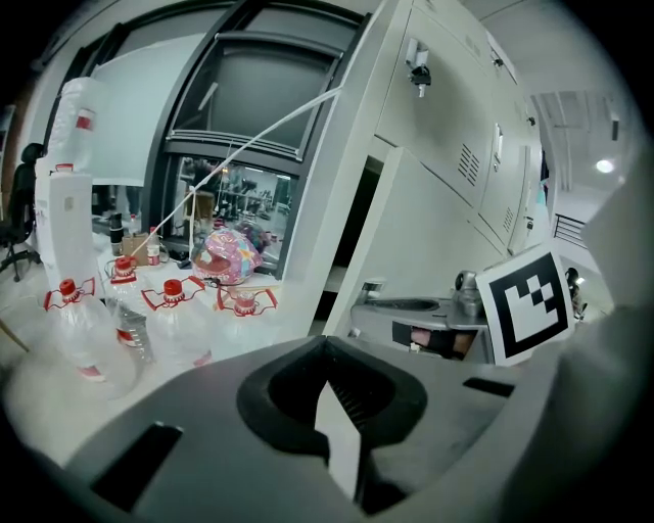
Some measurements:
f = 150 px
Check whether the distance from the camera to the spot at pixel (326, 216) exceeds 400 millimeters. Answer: no
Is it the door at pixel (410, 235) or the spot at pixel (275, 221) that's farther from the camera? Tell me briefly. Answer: The spot at pixel (275, 221) lies farther out.
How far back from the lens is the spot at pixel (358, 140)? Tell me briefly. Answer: The camera is 159 millimeters from the spot at pixel (358, 140).
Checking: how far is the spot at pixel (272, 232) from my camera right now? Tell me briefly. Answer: I'd say 1060 millimeters.
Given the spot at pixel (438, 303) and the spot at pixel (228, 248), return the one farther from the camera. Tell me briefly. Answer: My answer is the spot at pixel (228, 248).
